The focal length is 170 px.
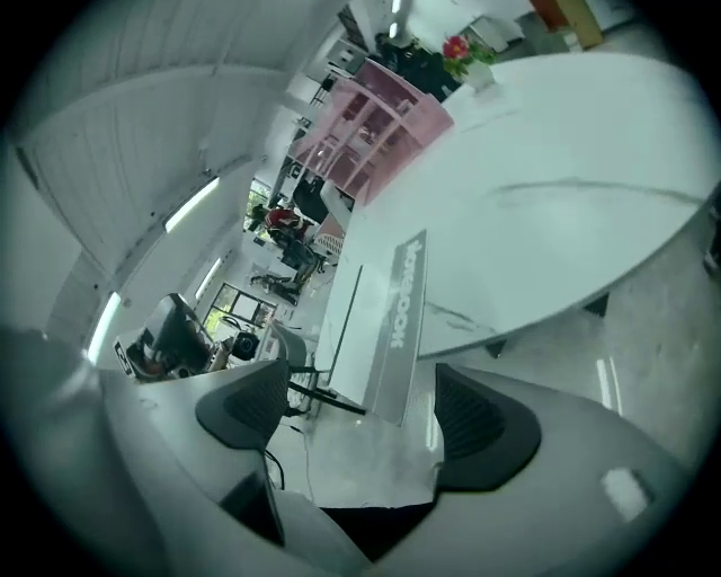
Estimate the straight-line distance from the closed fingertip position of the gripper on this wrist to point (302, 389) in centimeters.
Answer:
103.2

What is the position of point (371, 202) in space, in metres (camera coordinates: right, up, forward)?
(0.028, 0.227, 0.457)

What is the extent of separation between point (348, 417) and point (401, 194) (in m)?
1.540

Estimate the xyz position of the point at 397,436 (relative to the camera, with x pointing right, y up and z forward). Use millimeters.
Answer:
(211, -916, 790)

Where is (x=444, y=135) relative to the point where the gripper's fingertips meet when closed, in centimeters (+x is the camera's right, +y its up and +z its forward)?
(18.9, 37.5, 17.6)

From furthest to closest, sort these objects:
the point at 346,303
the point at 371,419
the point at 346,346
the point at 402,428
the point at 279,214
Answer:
1. the point at 279,214
2. the point at 371,419
3. the point at 402,428
4. the point at 346,303
5. the point at 346,346

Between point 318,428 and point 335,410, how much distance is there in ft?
1.247

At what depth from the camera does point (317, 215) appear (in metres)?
1.572

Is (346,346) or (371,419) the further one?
(371,419)

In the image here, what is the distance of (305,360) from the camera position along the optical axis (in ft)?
3.207

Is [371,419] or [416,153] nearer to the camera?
[416,153]

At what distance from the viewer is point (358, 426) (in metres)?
1.041

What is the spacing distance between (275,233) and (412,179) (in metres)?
2.384

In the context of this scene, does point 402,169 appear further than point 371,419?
No

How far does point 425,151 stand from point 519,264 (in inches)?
14.25

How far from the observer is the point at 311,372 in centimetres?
94.8

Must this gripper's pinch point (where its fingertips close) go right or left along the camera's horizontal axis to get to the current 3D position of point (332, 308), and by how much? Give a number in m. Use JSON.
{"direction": "left", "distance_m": 0.050}

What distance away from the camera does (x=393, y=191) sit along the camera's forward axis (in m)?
0.364

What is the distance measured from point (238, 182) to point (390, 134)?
437.5 cm

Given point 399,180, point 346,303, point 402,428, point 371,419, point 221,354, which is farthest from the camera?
point 221,354

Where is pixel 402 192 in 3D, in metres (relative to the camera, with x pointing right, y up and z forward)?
(0.086, 0.187, 0.323)

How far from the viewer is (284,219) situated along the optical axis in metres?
2.198

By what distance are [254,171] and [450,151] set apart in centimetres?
474.0

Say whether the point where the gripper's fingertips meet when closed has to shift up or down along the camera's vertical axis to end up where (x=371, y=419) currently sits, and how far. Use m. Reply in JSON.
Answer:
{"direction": "down", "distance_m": 0.907}

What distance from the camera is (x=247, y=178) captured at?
324.1cm

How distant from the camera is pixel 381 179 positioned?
0.408m

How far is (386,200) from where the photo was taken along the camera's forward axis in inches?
14.72
